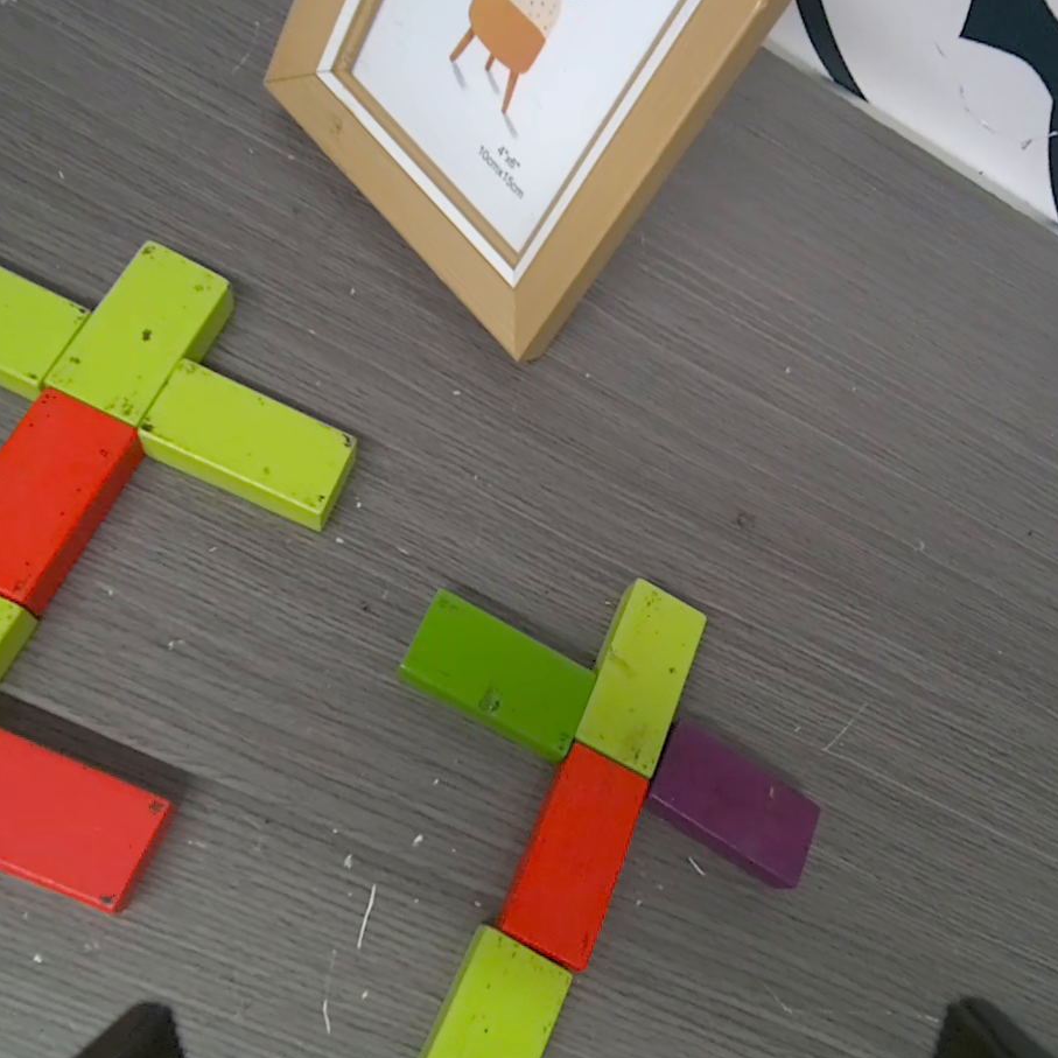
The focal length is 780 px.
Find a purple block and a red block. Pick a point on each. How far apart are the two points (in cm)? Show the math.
Purple block: at (720, 797), depth ~ 26.1 cm
Red block: at (50, 821), depth ~ 20.6 cm
Offset in the image plane ~ 18.6 cm
Depth offset = 26.1 - 20.6 = 5.5 cm
Straight-line distance = sqrt(offset in the image plane**2 + depth offset**2) = sqrt(18.6**2 + 5.5**2) = 19.4 cm
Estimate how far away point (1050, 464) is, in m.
0.374
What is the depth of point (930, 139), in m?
0.444
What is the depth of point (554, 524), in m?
0.288
